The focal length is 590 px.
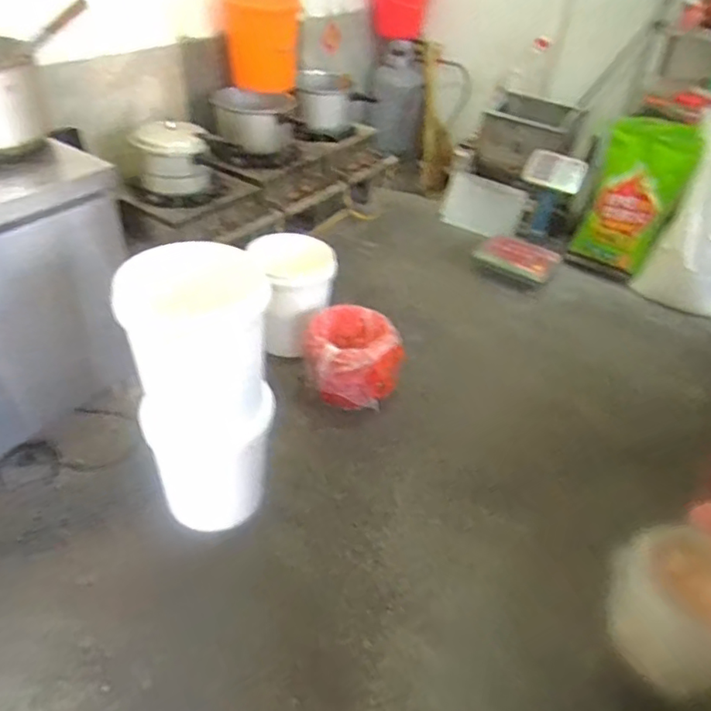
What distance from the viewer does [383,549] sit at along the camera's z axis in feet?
5.17

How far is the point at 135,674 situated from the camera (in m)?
1.30

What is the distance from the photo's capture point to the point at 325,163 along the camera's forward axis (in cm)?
268.7

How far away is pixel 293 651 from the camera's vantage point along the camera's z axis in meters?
1.35

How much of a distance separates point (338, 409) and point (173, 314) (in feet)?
2.67

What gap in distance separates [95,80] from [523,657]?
2.25 meters

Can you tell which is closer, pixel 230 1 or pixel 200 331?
pixel 200 331

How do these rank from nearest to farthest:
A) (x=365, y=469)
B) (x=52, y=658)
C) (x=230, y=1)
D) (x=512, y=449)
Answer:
(x=52, y=658) < (x=365, y=469) < (x=512, y=449) < (x=230, y=1)

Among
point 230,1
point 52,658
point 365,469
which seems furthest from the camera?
point 230,1

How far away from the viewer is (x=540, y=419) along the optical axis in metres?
2.12

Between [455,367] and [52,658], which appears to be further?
[455,367]

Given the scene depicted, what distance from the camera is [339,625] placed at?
140.4 cm

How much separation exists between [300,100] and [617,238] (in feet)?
5.12

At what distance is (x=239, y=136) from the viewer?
2416 millimetres

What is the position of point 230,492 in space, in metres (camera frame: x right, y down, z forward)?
(-0.322, 0.353, 1.525)

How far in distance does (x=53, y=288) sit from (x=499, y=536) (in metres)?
1.50

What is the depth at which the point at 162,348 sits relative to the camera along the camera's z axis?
51.84 inches

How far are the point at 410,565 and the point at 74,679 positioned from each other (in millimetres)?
814

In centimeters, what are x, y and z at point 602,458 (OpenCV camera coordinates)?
(79.2, 33.1, 189.8)

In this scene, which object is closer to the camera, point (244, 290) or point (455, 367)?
point (244, 290)

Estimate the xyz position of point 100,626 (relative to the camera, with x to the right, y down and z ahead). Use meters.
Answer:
(-0.595, 0.633, 1.382)

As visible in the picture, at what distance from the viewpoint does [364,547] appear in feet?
5.17

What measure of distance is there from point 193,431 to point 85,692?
0.59 metres
